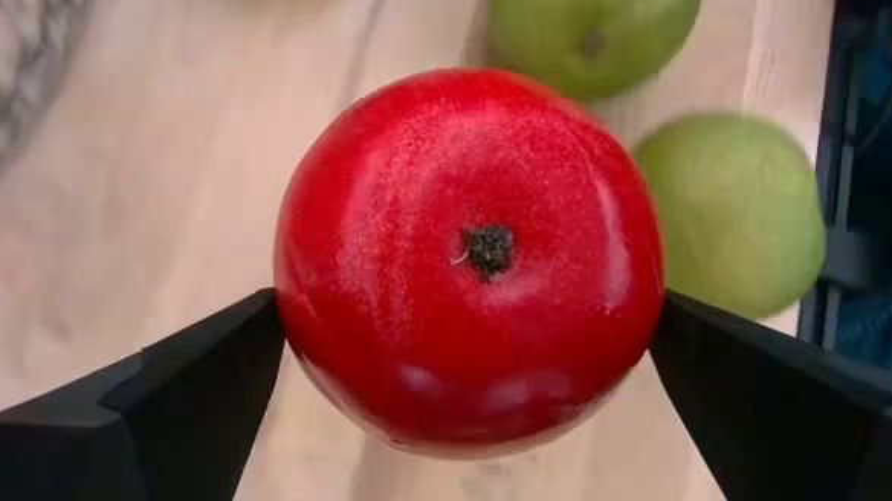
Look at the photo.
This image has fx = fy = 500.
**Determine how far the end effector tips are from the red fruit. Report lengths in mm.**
30 mm.

